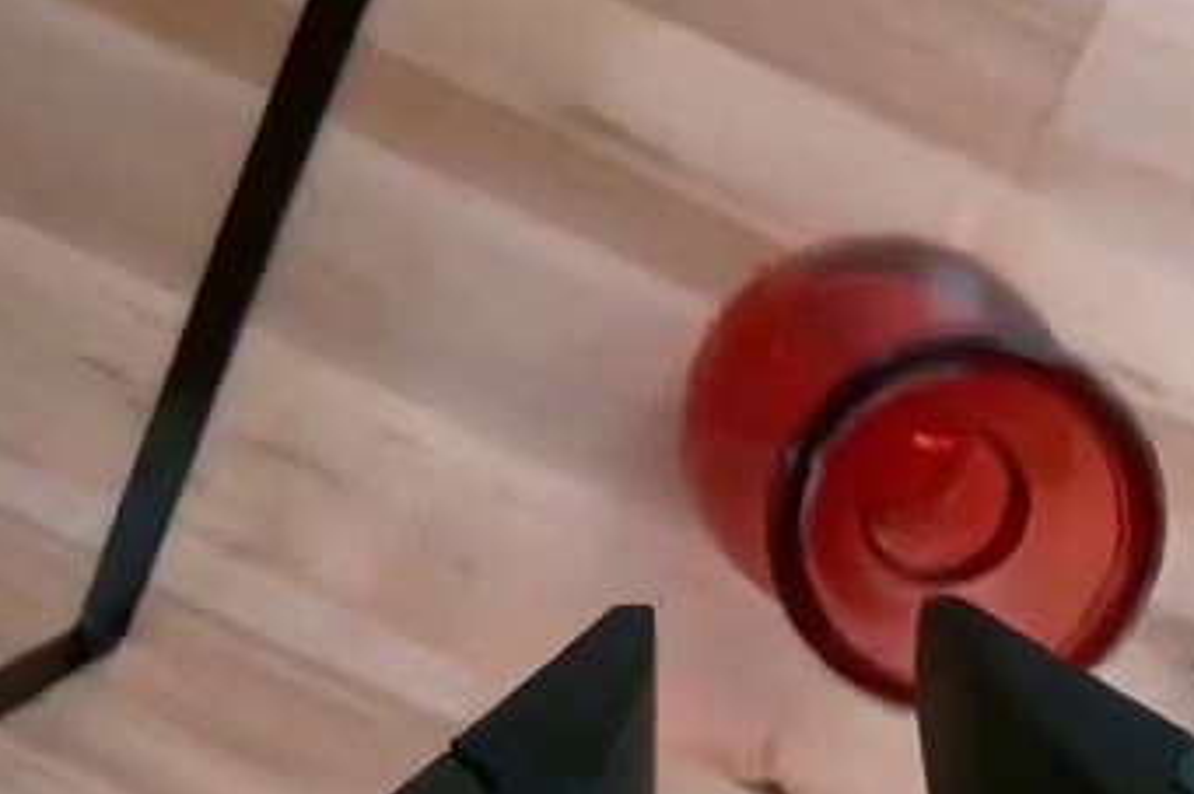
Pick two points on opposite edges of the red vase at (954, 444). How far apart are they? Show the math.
Physical size: about 4.1 cm
Endpoints: (782, 604), (1059, 347)
Size in pixels = sqrt((1059 - 782)^2 + (604 - 347)^2) = 378 px
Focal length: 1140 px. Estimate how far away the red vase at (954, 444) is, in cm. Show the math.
Distance = focal length * physical size / size in pixels = 1140 * 4.1 / 378 = 12.4 cm
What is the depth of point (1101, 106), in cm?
21.5
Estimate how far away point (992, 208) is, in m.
0.219
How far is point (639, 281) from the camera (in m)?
0.224
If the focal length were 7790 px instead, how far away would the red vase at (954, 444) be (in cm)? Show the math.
Distance = focal length * physical size / size in pixels = 7790 * 4.1 / 378 = 84.5 cm
